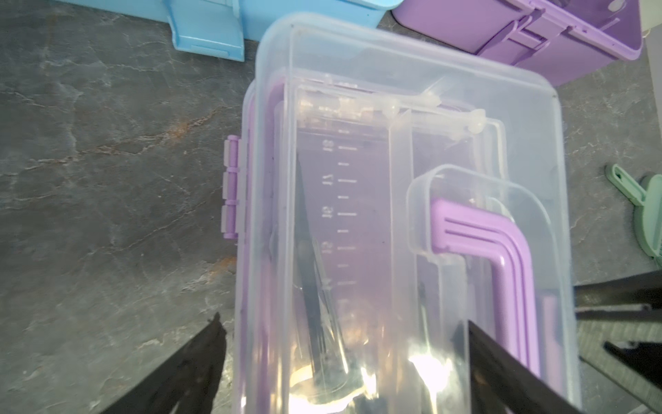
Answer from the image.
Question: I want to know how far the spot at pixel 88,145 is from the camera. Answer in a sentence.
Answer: The z-distance from the camera to the spot at pixel 88,145 is 0.157 metres.

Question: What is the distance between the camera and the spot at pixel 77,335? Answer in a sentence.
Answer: The spot at pixel 77,335 sits 0.149 metres from the camera.

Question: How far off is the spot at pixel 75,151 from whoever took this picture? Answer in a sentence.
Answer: The picture puts the spot at pixel 75,151 at a depth of 0.155 metres.

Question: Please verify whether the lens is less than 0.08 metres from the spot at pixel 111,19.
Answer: no

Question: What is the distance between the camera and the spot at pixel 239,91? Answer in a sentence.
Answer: Looking through the camera, the spot at pixel 239,91 is about 0.189 metres away.

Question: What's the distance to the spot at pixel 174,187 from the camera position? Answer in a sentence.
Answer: Along the camera's viewing axis, the spot at pixel 174,187 is 0.171 metres out.

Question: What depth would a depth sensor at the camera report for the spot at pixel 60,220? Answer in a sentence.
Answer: Along the camera's viewing axis, the spot at pixel 60,220 is 0.150 metres out.

